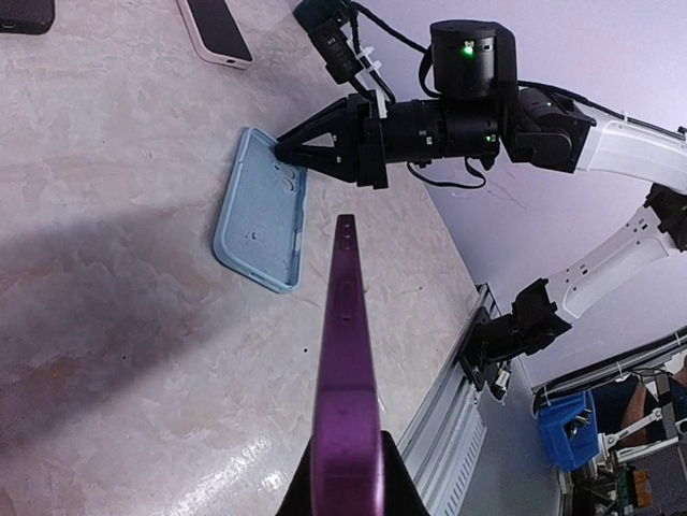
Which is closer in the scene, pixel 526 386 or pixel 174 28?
pixel 174 28

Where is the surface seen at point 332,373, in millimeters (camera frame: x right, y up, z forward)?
(-2, -22, 71)

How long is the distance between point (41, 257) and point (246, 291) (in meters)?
0.141

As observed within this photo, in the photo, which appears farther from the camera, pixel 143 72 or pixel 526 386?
pixel 526 386

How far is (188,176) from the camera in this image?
10.13 inches

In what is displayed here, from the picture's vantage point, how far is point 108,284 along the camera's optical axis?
18.0 cm

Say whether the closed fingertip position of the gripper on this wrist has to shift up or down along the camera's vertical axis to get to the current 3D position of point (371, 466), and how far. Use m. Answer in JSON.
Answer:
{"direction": "up", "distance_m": 0.017}

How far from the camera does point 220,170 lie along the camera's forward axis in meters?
0.287

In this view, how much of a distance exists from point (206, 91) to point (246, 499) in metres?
0.326

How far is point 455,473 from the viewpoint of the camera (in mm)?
364

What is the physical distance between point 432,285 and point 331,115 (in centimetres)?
29.8

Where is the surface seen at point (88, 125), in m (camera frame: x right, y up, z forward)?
(-0.170, 0.088, 0.200)

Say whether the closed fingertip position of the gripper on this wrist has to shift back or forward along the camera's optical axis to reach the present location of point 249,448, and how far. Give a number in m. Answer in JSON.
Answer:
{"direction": "forward", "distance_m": 0.111}

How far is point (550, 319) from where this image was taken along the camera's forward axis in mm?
468

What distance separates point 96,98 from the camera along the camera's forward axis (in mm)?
210

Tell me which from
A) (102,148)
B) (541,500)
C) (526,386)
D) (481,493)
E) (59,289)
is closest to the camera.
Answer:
(59,289)

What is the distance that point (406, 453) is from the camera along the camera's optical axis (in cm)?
32.0

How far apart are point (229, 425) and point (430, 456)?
0.234 metres

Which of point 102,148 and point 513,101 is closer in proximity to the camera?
point 102,148

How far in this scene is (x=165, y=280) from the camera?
8.34 inches

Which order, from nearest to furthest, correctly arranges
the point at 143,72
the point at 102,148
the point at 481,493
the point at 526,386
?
the point at 102,148, the point at 143,72, the point at 481,493, the point at 526,386

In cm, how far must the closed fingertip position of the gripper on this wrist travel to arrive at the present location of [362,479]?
4.3

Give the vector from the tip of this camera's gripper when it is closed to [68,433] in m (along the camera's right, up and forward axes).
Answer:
(-0.130, -0.030, 0.036)

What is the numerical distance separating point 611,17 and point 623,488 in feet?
13.317

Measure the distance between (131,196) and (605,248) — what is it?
0.530 metres

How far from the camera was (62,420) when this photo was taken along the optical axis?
0.131 meters

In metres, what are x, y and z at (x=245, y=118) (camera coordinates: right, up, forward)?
(-0.096, 0.134, 0.340)
